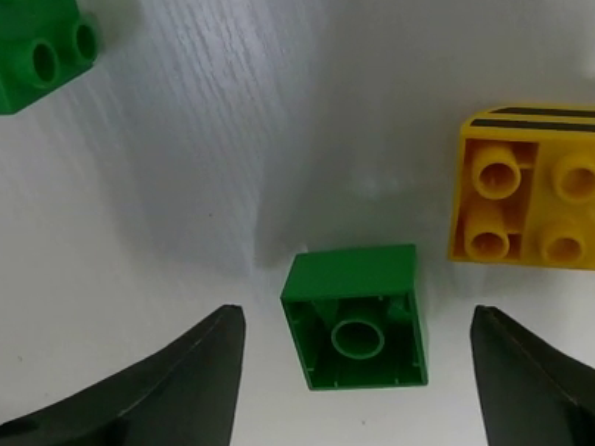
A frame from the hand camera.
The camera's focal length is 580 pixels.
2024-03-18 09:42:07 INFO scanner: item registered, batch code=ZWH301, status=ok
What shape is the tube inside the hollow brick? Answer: It is a round, hollow cylinder.
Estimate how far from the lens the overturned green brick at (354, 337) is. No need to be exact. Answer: Looks like 14 cm.
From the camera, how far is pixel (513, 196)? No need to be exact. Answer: I'd say 12 cm.
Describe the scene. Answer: Toy building bricks in green and yellow lie on a pale surface, seen from above. Two dark gripper fingers reach in from the bottom corners, with a green brick between them. Soft shadows fall across the surface.
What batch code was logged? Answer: ZWH301
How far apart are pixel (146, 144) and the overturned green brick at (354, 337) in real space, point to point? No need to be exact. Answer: About 7 cm.
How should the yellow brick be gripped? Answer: Firmly, by two opposite sides.
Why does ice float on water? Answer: Ice floats because it is less dense than liquid water.
